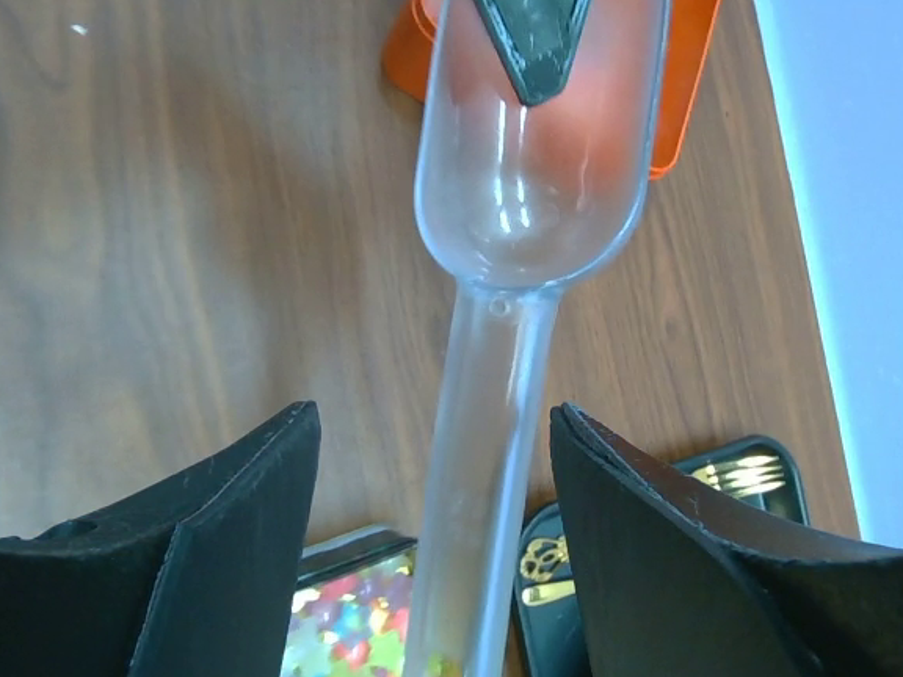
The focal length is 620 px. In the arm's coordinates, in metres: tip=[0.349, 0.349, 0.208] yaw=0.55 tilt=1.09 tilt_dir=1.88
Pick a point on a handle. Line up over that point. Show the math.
Handle: pixel (504, 329)
Spot straight below the gripper: (431, 414)
Offset right in the image ~ 0.013 m
Offset up in the image ~ 0.020 m
Image right, in the arm's axes = (cos(yaw), sin(yaw)) = (cos(0.55), sin(0.55)) = (0.853, 0.523)
Image up, in the arm's axes = (-sin(yaw), cos(yaw)) = (-0.523, 0.853)
Move = offset right * image right + offset up * image up = 0.013 * (0.853, 0.523) + 0.020 * (-0.523, 0.853) = (0.001, 0.024) m
New position = tip + move = (0.349, 0.349) + (0.001, 0.024) = (0.350, 0.373) m
Distance to move = sqrt(0.001**2 + 0.024**2) = 0.024 m
Lined up before the move (within 0.02 m)? 0.024 >= 0.02, so no
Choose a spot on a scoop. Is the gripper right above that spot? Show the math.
Scoop: pixel (530, 181)
Spot straight below the gripper: (431, 414)
Offset right in the image ~ 0.022 m
Offset up in the image ~ 0.059 m
Image right, in the arm's axes = (cos(yaw), sin(yaw)) = (cos(0.55), sin(0.55)) = (0.853, 0.523)
Image up, in the arm's axes = (-sin(yaw), cos(yaw)) = (-0.523, 0.853)
Move = offset right * image right + offset up * image up = 0.022 * (0.853, 0.523) + 0.059 * (-0.523, 0.853) = (-0.012, 0.062) m
New position = tip + move = (0.349, 0.349) + (-0.012, 0.062) = (0.337, 0.411) m
Distance to move = sqrt((-0.012)**2 + 0.062**2) = 0.063 m
Lined up (within 0.02 m)? 0.063 >= 0.02, so no
